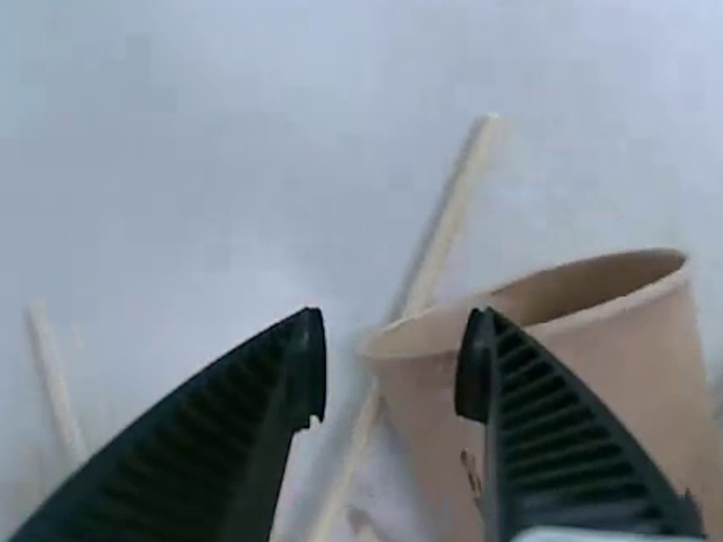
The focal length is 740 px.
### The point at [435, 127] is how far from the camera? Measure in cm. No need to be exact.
21

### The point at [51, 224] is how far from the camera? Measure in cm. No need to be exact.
22

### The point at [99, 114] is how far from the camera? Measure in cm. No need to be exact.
22

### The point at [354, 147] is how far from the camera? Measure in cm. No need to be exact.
21

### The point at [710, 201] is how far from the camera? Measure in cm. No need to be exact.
20

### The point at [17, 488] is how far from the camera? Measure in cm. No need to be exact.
21

